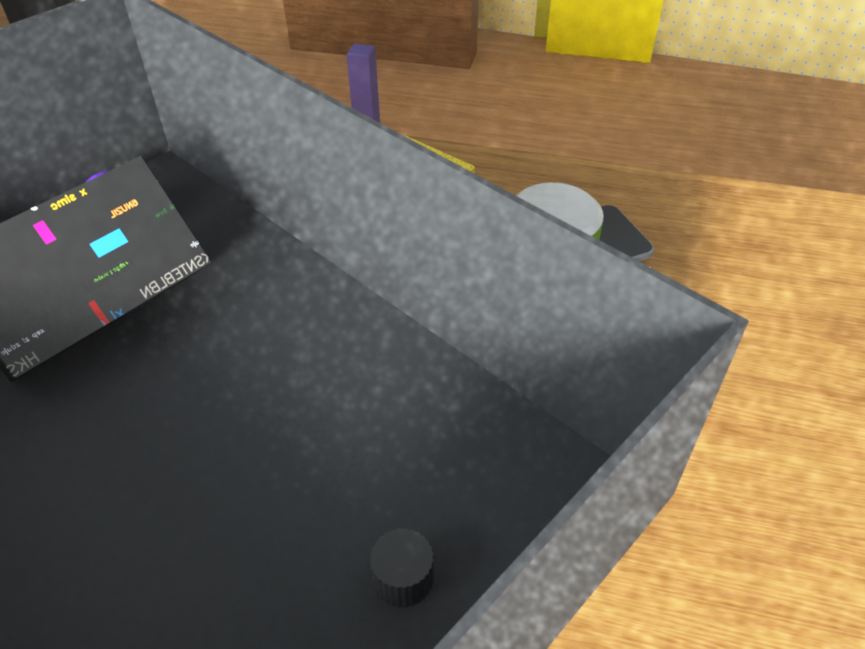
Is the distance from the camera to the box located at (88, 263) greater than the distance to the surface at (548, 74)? No
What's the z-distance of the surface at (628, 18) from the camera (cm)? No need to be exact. 265 cm
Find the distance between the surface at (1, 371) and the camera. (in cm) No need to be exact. 58 cm
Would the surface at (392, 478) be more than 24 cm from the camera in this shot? Yes
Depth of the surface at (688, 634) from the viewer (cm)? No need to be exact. 44 cm
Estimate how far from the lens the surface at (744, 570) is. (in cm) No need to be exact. 47 cm
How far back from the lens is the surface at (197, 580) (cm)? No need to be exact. 46 cm
